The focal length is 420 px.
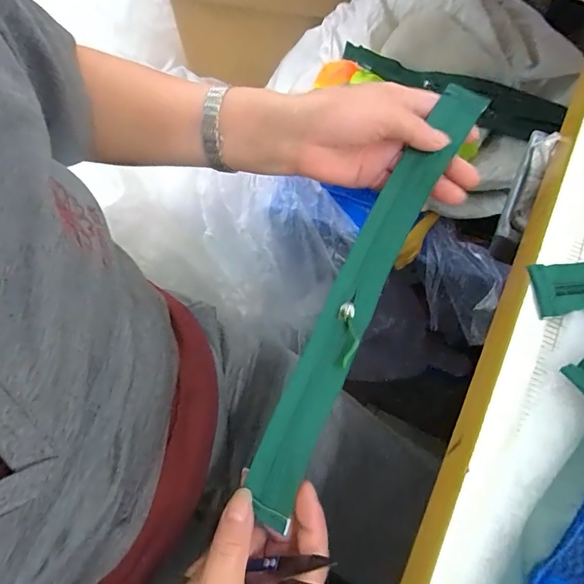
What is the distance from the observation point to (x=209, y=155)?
0.306 metres

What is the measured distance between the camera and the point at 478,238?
20.73 inches

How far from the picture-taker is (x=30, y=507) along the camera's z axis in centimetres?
17.4

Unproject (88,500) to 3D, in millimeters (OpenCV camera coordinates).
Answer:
(-110, 113, 225)

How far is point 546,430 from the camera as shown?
7.95 inches

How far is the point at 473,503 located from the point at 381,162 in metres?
0.226

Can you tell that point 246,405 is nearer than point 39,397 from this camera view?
No

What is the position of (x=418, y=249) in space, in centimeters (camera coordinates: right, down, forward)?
(16.5, -5.6, 54.6)

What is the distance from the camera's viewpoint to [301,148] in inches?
11.04

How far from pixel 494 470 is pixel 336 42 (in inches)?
23.18

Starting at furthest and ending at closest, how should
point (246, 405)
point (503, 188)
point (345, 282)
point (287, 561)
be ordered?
point (503, 188) → point (246, 405) → point (345, 282) → point (287, 561)

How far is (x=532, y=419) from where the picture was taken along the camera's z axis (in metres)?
0.205

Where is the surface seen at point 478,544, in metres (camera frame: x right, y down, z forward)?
(0.086, 0.116, 0.190)

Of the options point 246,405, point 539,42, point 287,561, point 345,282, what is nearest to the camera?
point 287,561

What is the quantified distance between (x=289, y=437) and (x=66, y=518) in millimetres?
125

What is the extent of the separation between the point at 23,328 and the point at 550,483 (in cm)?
24.2

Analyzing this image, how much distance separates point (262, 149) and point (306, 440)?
19.4cm

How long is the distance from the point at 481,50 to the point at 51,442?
1.999ft

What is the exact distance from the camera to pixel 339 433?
14.14 inches

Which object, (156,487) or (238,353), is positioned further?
(238,353)

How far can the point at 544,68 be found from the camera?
22.26 inches

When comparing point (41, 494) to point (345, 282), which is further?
point (345, 282)

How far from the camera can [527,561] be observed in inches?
7.19
